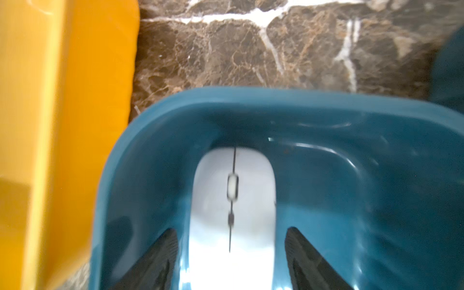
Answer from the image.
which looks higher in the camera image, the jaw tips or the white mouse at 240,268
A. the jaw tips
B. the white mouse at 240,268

A

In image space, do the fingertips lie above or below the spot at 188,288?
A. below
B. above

B

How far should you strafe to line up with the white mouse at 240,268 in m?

0.005 m right.

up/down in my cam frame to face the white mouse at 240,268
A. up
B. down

B

